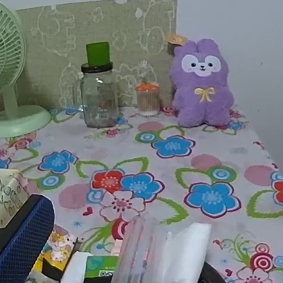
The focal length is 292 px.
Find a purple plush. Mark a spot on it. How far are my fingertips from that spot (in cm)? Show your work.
Where the fingertips would meet: at (175, 194), depth ≈ 12.9 cm
Purple plush: at (203, 84), depth ≈ 63.8 cm
Forward = object depth − fingertip depth = 63.8 − 12.9 = 50.9 cm
Right of the fingertips ≈ 6.3 cm
Down from the fingertips ≈ -10.3 cm
Distance = √(forward² + right² + down²) = √(50.9² + 6.3² + (-10.3)²) = 52.3 cm
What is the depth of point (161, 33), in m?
0.718
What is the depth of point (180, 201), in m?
0.403
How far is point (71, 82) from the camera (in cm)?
75.1
